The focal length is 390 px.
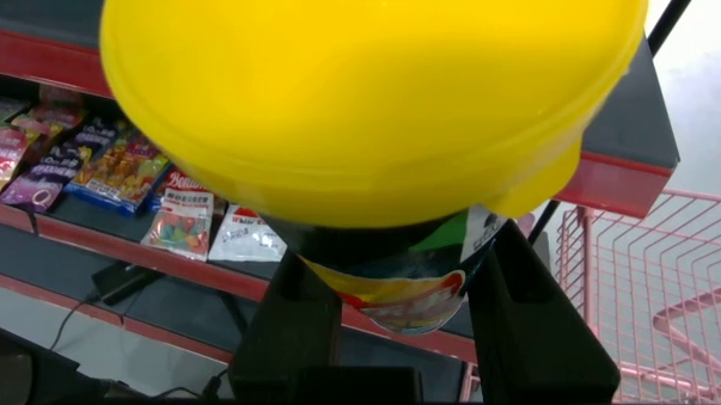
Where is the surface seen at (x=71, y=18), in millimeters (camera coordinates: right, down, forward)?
(-271, -173, 368)

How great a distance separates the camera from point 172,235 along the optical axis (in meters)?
0.695

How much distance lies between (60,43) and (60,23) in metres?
0.029

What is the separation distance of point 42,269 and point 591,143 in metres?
1.331

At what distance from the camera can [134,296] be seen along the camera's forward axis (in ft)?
3.472

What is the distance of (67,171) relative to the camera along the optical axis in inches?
30.66

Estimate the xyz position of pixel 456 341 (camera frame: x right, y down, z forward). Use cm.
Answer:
(14.9, 21.7, 61.1)

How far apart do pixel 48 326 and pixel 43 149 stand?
21.46 inches

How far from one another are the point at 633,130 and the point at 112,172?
2.704 feet

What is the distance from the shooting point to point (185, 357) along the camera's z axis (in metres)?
1.022

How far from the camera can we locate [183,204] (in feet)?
2.326

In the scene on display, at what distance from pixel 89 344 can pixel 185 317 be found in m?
0.285

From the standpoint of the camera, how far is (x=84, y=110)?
0.885 metres

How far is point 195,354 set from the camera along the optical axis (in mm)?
1026

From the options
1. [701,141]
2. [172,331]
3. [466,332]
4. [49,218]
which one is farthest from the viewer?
[701,141]

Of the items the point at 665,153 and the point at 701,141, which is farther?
the point at 701,141

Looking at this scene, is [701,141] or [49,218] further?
[701,141]

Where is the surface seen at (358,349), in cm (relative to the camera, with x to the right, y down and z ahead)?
(-0.6, 36.4, 97.3)

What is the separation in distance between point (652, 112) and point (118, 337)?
1.237 m

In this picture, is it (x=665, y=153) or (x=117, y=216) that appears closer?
(x=665, y=153)

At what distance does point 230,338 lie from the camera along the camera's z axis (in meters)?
0.992

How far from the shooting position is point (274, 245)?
0.673 meters

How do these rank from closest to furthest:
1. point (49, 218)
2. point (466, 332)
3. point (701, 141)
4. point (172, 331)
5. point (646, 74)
point (646, 74) → point (466, 332) → point (49, 218) → point (172, 331) → point (701, 141)
